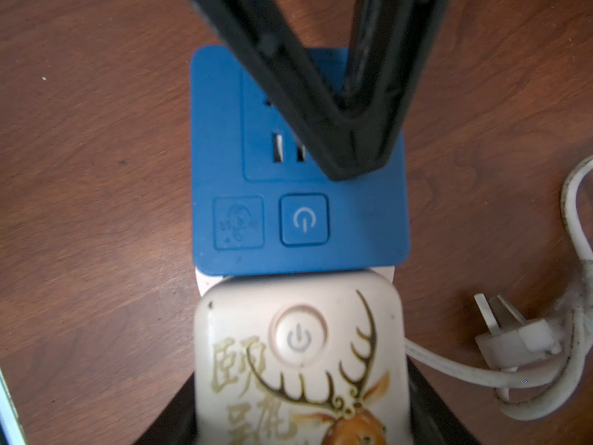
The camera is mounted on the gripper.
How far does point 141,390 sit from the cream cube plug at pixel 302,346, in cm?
13.4 cm
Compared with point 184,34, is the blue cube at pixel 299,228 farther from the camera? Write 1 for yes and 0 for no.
0
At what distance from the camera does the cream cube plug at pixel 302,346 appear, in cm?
6.2 cm
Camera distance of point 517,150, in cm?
15.4 cm
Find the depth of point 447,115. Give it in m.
0.152 m
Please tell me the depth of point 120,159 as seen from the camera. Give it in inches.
5.8 in
